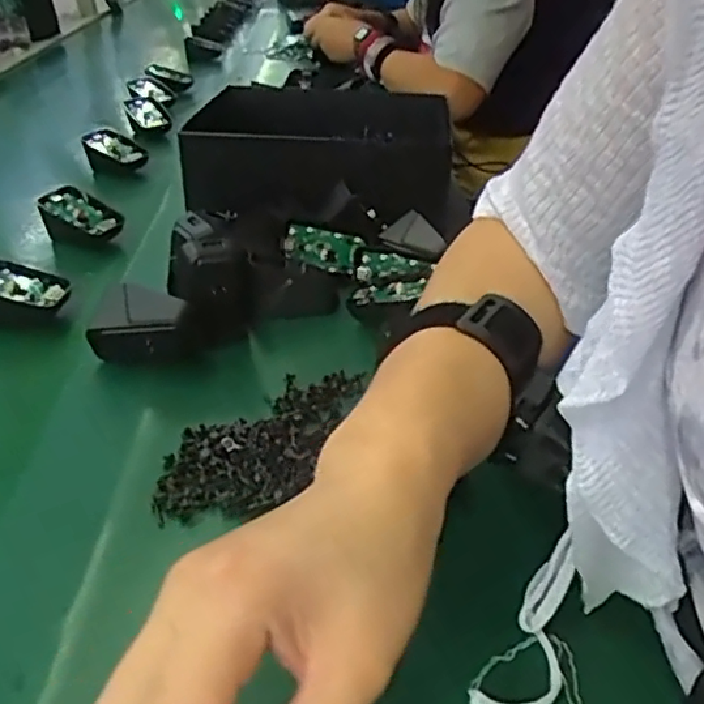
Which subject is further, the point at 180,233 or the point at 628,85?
the point at 180,233

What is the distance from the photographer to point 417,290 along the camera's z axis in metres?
0.497

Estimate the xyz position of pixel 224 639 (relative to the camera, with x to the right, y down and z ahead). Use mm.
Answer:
(-32, 71, 185)

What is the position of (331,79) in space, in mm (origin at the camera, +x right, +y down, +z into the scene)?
(-28, -365, 959)

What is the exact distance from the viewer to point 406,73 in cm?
95.5

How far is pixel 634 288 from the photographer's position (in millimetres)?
228

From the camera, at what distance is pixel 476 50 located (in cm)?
95.2

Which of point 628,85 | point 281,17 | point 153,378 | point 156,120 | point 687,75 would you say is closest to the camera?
point 687,75

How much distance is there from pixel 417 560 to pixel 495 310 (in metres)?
0.126

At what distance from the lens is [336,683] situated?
201mm

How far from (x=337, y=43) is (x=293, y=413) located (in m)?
0.852

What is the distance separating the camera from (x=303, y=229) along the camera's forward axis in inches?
21.44

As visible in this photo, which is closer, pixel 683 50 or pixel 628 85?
pixel 683 50

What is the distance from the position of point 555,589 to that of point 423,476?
0.330 feet

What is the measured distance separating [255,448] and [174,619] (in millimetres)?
194

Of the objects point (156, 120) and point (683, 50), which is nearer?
point (683, 50)

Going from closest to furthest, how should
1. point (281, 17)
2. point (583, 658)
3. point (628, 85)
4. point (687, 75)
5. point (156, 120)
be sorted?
1. point (687, 75)
2. point (628, 85)
3. point (583, 658)
4. point (156, 120)
5. point (281, 17)

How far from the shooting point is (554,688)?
0.919 ft

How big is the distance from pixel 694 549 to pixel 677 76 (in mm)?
185

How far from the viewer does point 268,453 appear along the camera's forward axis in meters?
0.380

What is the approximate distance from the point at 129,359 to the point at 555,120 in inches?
11.83

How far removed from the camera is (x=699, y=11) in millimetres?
216

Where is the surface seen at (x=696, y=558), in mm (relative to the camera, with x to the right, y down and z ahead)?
(138, 83, 293)
